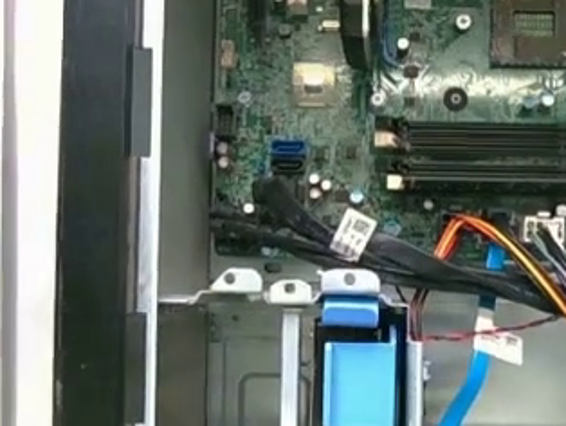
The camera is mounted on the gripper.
Find the depth of point (x=249, y=152).
Answer:
36.4 centimetres
Compare the depth of point (x=173, y=388) and point (x=213, y=22). Which is farther?
Answer:
point (x=213, y=22)
How far into the scene is point (x=137, y=60), counting from the camera?
Answer:
21.5 centimetres
How far back from the lens is point (x=17, y=13)?
Answer:
41.3 centimetres
